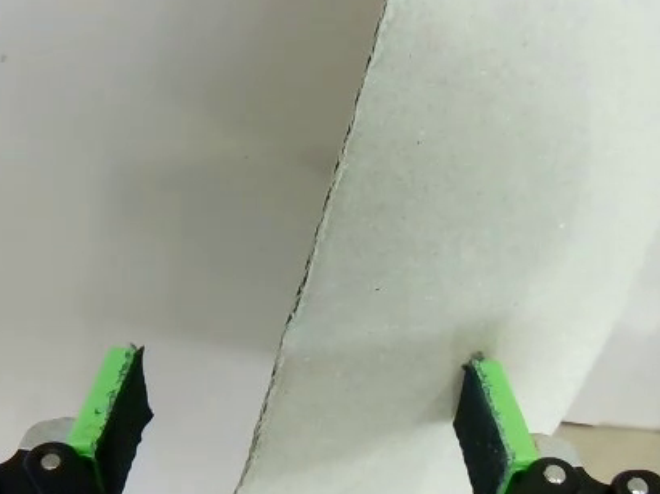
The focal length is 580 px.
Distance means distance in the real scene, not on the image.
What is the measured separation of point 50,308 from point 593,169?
25.2 cm

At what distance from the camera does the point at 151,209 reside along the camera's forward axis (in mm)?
256

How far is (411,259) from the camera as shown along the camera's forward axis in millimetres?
131

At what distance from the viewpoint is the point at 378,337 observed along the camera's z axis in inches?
5.37

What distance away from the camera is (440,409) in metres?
0.152

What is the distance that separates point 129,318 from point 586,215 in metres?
0.218

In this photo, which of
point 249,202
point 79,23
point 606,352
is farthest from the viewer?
point 606,352

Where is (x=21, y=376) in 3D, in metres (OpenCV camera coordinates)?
(-0.168, 0.073, 0.285)

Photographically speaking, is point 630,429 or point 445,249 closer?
point 445,249

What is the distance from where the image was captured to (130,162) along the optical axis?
24.6 centimetres

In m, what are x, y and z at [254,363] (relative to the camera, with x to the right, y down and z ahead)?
(-0.038, 0.060, 0.294)

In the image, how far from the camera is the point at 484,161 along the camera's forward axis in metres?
0.126

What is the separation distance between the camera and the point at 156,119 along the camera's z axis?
0.788 feet

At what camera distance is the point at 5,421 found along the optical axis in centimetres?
29.6

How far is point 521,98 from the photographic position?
123 millimetres

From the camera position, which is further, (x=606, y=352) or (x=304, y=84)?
(x=606, y=352)

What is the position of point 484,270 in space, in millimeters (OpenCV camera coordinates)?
(37, 6, 138)

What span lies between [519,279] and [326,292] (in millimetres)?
51

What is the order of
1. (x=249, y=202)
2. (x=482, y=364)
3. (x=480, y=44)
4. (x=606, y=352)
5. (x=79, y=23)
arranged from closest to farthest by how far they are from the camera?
1. (x=480, y=44)
2. (x=482, y=364)
3. (x=79, y=23)
4. (x=249, y=202)
5. (x=606, y=352)

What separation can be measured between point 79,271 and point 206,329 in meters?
0.069

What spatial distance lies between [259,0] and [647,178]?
0.540 ft

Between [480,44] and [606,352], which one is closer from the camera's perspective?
[480,44]

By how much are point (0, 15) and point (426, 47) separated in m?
0.200
